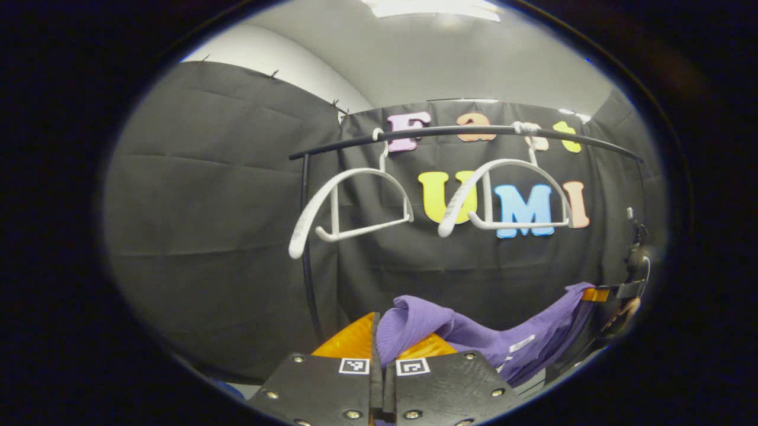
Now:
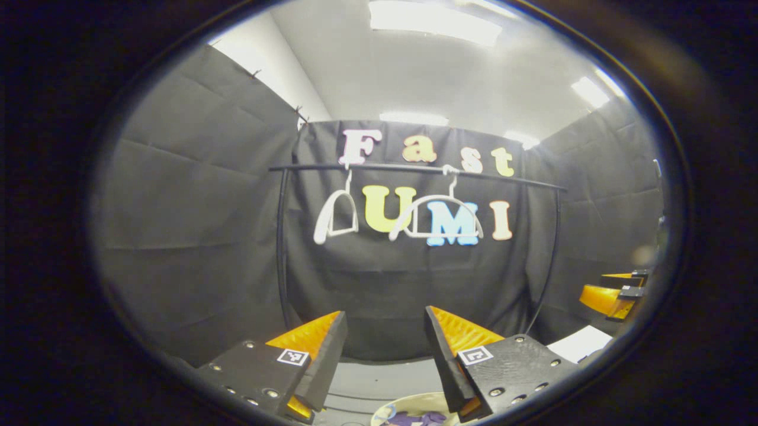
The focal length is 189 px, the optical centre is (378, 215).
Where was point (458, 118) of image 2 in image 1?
[505, 94]
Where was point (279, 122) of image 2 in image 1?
[316, 117]
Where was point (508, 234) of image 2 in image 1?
[585, 221]
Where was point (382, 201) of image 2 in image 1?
[441, 188]
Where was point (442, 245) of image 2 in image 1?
[514, 237]
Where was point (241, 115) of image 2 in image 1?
[270, 115]
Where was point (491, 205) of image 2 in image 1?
[565, 186]
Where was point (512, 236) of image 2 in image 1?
[589, 223]
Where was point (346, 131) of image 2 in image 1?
[390, 117]
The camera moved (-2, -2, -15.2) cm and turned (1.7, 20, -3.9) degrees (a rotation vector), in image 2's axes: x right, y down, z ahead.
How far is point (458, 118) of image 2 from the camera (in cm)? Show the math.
Match in image 1: (505, 94)
Lens distortion: too large to triangulate
Depth ≈ 252.5 cm
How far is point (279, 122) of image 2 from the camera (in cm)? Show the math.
Match in image 1: (316, 117)
Lens distortion: too large to triangulate
Depth ≈ 104.2 cm
